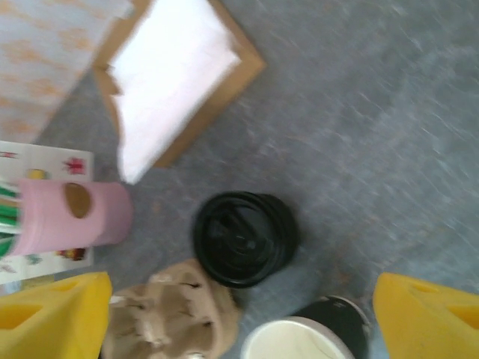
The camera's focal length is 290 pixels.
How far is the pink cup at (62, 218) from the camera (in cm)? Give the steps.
Real size: about 15.4 cm
Edge pixels: (20, 217), (131, 221)
Size in the image = sqrt((131 - 20)^2 + (221 - 217)^2) = 111 px
Distance from the camera = focal length * real size / size in the image = 290 * 15.4 / 111 = 40.2 cm
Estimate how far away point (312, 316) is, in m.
0.222
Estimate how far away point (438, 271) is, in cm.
25.0
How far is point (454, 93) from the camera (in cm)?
25.1
